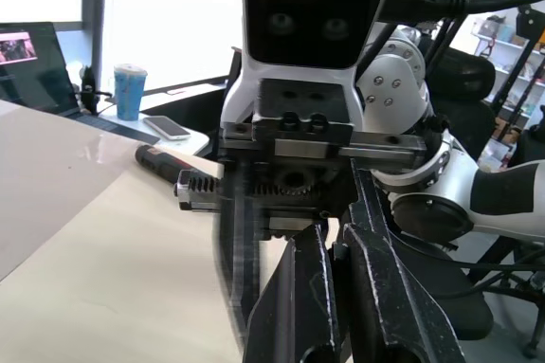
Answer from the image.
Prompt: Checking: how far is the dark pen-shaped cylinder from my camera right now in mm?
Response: 565 mm

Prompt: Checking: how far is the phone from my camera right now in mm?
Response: 1017 mm

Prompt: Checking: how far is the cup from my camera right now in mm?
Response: 984 mm

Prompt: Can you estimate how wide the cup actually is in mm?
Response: 72 mm

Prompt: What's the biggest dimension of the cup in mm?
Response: 149 mm

